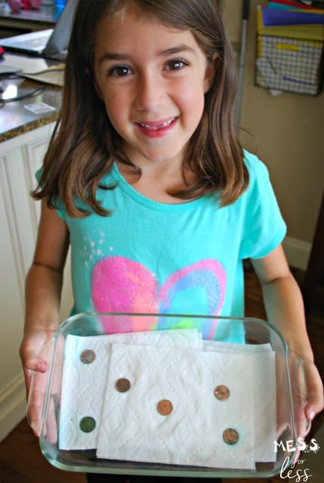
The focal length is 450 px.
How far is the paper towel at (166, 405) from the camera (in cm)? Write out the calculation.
Edges: (102, 408), (253, 407)
Physical size ≈ 21.9 cm
Apparent size = √((253 - 102)² + (408 - 407)²) = 151 px
Depth = focal length · physical size / apparent size = 450 · 21.9 / 151 = 65.3 cm
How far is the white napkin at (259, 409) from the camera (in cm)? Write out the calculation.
Edges: (216, 341), (271, 462)
Physical size ≈ 19.8 cm
Apparent size = √((271 - 216)² + (462 - 341)²) = 133 px
Depth = focal length · physical size / apparent size = 450 · 19.8 / 133 = 67.0 cm
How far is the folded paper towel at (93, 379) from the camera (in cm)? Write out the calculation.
Edges: (64, 344), (201, 343)
Physical size ≈ 21.0 cm
Apparent size = √((201 - 64)² + (344 - 343)²) = 137 px
Depth = focal length · physical size / apparent size = 450 · 21.0 / 137 = 69.0 cm
